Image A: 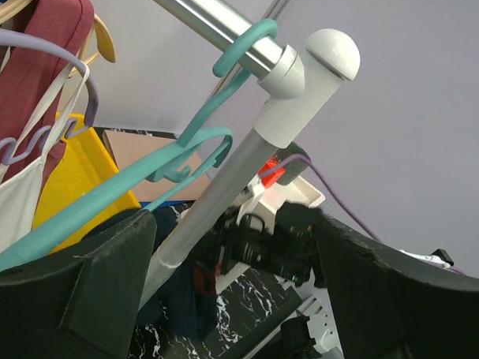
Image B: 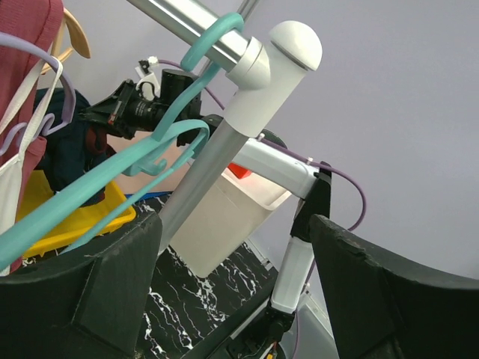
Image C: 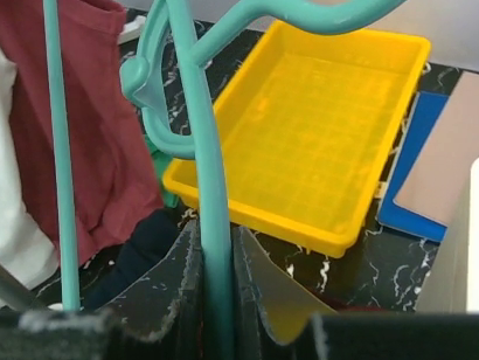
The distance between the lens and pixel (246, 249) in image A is 45.2 cm.
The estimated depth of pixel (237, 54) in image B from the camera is 14.7 cm.
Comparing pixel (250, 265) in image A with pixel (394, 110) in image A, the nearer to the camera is pixel (250, 265) in image A.
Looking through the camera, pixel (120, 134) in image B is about 56.3 cm away.
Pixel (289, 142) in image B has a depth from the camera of 93.5 cm.
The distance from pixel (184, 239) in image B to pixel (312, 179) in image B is 39.0 cm.
